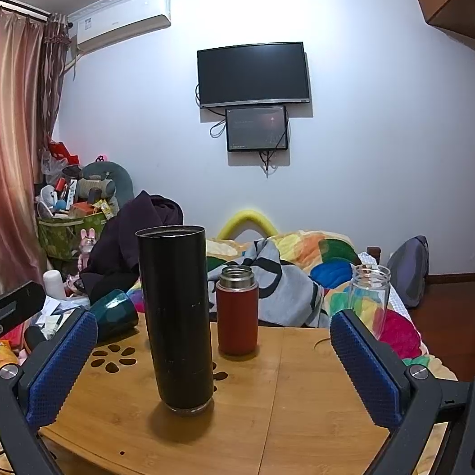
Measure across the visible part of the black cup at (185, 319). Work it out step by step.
Real size ≈ 5.9 cm
Endpoints: (146, 322), (208, 318)
Size in the image = √((208 - 146)² + (322 - 318)²) = 62 px
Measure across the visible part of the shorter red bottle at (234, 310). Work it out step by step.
Real size ≈ 5.7 cm
Endpoints: (217, 310), (257, 310)
Size in the image = 257 - 217 = 40 px
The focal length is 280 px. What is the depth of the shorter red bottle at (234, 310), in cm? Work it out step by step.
Distance from the camera = focal length · real size / size in the image = 280 · 5.7 / 40 = 39.9 cm
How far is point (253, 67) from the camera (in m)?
1.599
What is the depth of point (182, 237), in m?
0.226
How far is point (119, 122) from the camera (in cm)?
200.4
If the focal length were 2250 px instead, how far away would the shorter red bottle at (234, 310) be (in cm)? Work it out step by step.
Distance from the camera = focal length · real size / size in the image = 2250 · 5.7 / 40 = 320.6 cm
